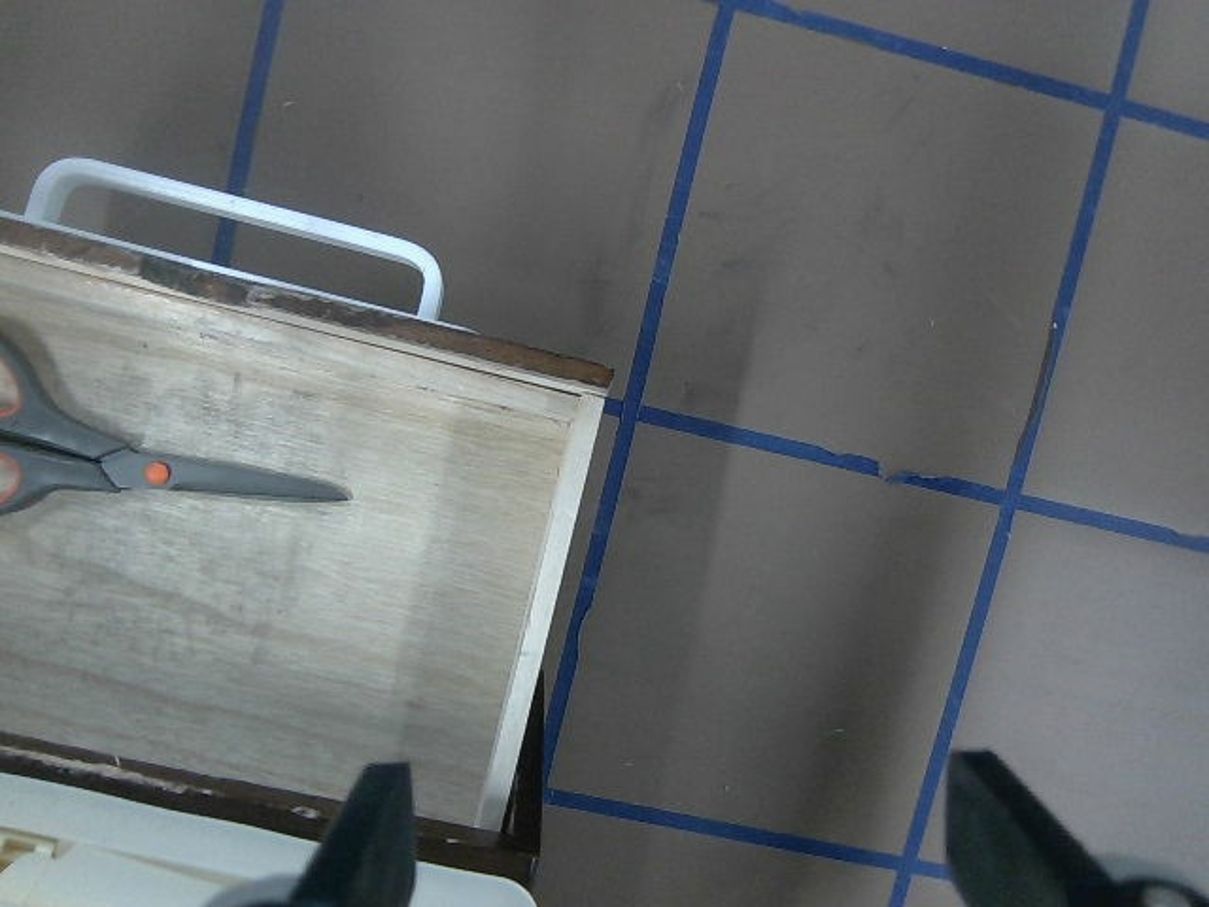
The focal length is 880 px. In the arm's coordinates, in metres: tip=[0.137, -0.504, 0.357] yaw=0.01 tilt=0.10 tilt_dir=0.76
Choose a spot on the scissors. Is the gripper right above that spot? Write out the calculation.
Scissors: at (51, 452)
Where the gripper would land: (593, 532)
Error right in the image ≈ -0.233 m
Error up in the image ≈ 0.057 m
Image right, in the arm's axes = (cos(yaw), sin(yaw)) = (cos(0.01), sin(0.01)) = (1.000, 0.010)
Image up, in the arm's axes = (-sin(yaw), cos(yaw)) = (-0.010, 1.000)
Move = error right · image right + error up · image up = -0.233 · (1.000, 0.010) + 0.057 · (-0.010, 1.000) = (-0.234, 0.055) m
Goal = tip + move = (0.137, -0.504) + (-0.234, 0.055) = (-0.097, -0.449) m
Length of the move = √((-0.234)² + 0.055²) = 0.240 m
Lined up (within 0.02 m)? 0.240 ≥ 0.02, so no
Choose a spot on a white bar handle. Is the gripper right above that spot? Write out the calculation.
White bar handle: at (65, 174)
Where the gripper would land: (593, 532)
Error right in the image ≈ -0.212 m
Error up in the image ≈ 0.168 m
Image right, in the arm's axes = (cos(yaw), sin(yaw)) = (cos(0.01), sin(0.01)) = (1.000, 0.010)
Image up, in the arm's axes = (-sin(yaw), cos(yaw)) = (-0.010, 1.000)
Move = error right · image right + error up · image up = -0.212 · (1.000, 0.010) + 0.168 · (-0.010, 1.000) = (-0.214, 0.166) m
Goal = tip + move = (0.137, -0.504) + (-0.214, 0.166) = (-0.077, -0.338) m
Length of the move = √((-0.214)² + 0.166²) = 0.271 m
Lined up (within 0.02 m)? 0.271 ≥ 0.02, so no
